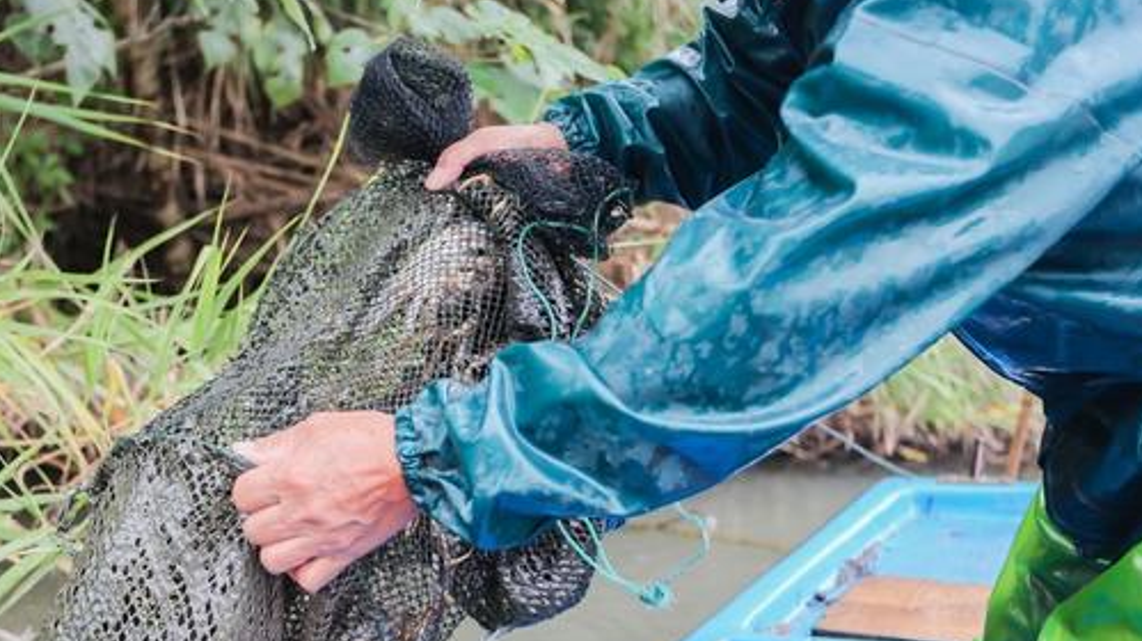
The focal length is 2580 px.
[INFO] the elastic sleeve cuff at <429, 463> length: 9.0 centimetres
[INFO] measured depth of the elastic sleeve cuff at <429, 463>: 160.2 centimetres
